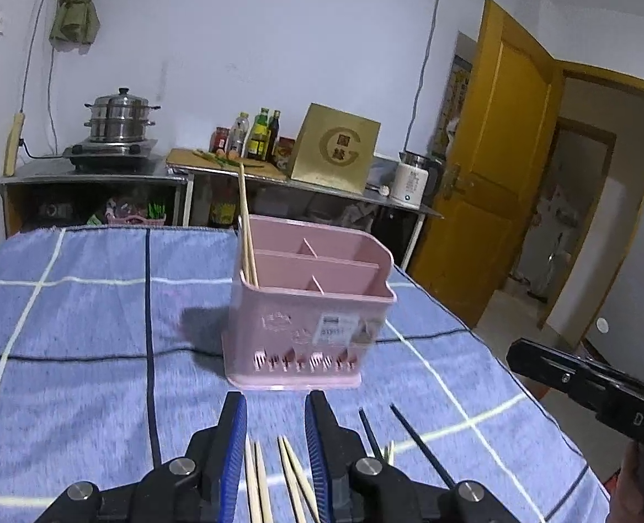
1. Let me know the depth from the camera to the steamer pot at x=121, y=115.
Roughly 1024 millimeters
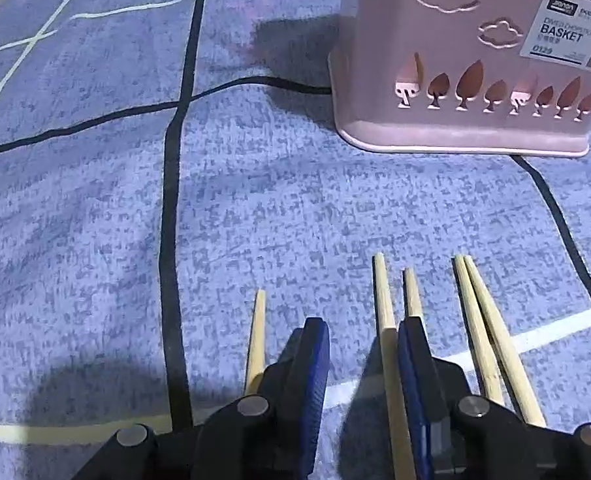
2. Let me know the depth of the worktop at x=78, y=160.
Roughly 172 millimeters
